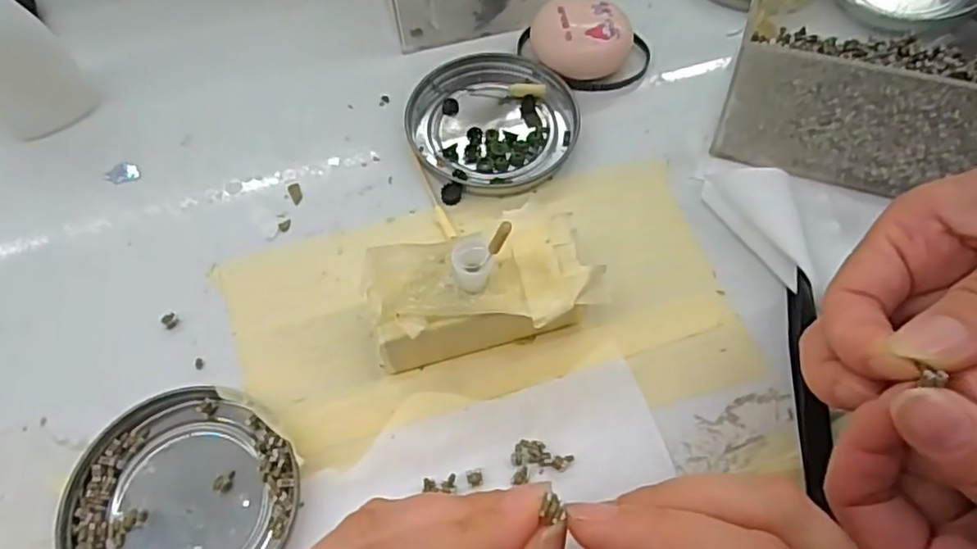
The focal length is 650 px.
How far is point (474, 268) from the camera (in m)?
0.22
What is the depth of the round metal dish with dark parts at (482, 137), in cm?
31.0
